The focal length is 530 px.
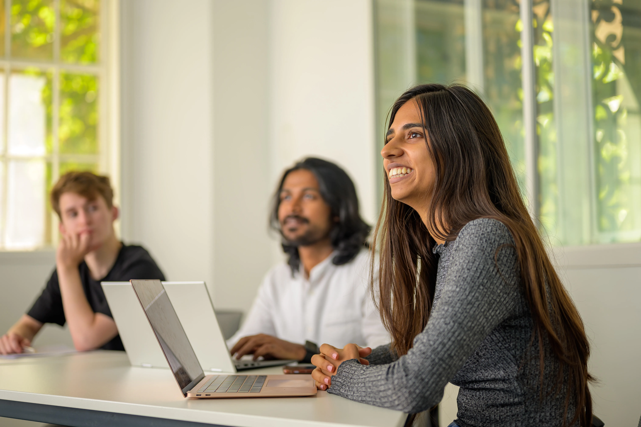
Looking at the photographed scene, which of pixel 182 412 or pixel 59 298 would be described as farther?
pixel 59 298

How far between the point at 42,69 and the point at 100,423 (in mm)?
3241

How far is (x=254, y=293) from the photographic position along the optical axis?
368 cm

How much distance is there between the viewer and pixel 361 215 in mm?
2504

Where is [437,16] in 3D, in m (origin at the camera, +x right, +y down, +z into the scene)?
(0.58, -0.97, 2.60)

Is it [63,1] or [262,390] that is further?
[63,1]

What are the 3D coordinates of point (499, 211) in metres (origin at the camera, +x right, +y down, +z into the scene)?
(0.37, 0.00, 1.08)

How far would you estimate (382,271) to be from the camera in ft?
4.50

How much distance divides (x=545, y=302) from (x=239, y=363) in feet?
2.75

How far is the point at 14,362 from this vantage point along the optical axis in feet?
5.02

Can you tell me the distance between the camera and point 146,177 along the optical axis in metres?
3.65

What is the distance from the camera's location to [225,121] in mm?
3629

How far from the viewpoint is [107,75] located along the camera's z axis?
3.70 metres

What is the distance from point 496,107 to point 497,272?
57.9 inches

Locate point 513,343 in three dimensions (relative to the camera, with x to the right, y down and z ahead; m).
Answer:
(0.37, 0.25, 1.02)

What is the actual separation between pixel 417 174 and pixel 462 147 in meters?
0.11

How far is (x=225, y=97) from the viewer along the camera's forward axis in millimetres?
3643

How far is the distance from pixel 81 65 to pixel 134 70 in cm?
35

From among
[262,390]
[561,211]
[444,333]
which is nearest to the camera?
[444,333]

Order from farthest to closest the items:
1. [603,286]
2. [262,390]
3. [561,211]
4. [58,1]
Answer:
[58,1] → [561,211] → [603,286] → [262,390]

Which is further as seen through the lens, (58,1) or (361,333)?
(58,1)

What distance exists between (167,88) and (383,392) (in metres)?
3.20

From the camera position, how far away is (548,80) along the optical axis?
197 cm
